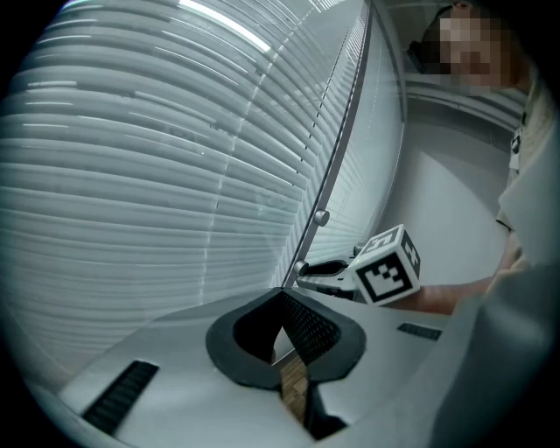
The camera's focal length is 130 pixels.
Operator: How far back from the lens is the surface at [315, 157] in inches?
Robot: 10.1
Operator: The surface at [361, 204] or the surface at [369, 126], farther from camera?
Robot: surface at [361, 204]
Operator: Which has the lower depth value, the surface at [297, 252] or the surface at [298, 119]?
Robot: surface at [298, 119]
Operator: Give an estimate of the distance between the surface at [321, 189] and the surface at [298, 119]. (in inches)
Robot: 5.7
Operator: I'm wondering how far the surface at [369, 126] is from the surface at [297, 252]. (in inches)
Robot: 22.5
